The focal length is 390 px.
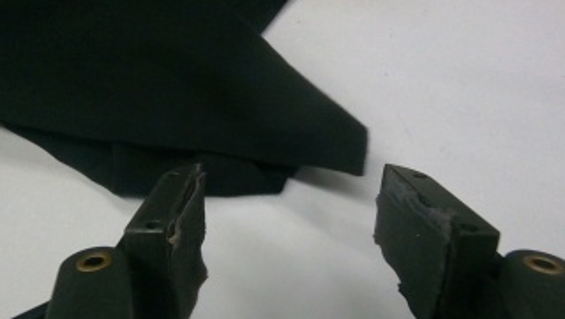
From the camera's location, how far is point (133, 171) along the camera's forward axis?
0.207 meters

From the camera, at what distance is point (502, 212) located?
0.585 ft

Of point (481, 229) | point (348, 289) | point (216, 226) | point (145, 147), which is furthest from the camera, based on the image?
point (145, 147)

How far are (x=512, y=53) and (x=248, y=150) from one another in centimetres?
18.1

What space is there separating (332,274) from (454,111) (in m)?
0.122

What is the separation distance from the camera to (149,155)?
0.695 ft

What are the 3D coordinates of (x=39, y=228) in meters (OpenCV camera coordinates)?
(-0.129, 0.037, 0.193)

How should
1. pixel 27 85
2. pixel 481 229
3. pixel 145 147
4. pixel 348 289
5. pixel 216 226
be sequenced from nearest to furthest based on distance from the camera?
pixel 481 229 < pixel 348 289 < pixel 216 226 < pixel 145 147 < pixel 27 85

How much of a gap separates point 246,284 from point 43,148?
165mm

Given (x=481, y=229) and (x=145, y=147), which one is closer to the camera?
(x=481, y=229)

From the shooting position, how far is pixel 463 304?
2.92 inches

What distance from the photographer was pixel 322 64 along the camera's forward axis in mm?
265

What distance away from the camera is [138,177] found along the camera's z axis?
204 mm

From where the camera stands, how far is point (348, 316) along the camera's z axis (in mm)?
152

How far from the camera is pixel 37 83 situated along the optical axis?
0.242 meters

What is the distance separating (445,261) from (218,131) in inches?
6.15

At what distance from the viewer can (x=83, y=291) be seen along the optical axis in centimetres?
5.8

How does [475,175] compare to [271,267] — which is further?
[475,175]

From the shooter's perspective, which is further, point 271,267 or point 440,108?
point 440,108

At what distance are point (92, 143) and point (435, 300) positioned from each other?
0.699 feet

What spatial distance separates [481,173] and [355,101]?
0.263 ft

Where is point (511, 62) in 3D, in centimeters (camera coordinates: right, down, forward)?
(14.0, -5.9, 24.8)

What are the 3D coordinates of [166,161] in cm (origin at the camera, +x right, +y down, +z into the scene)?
(-6.4, 0.1, 20.8)
